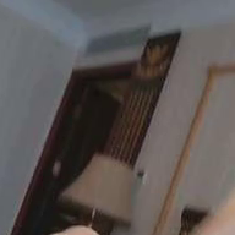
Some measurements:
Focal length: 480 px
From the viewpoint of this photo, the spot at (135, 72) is 3.29 meters away.
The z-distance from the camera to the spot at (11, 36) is 3.73 meters.
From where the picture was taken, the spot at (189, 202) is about 2.48 meters away.
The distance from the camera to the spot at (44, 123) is 3.90 meters.
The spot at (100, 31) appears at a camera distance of 3.94 meters.
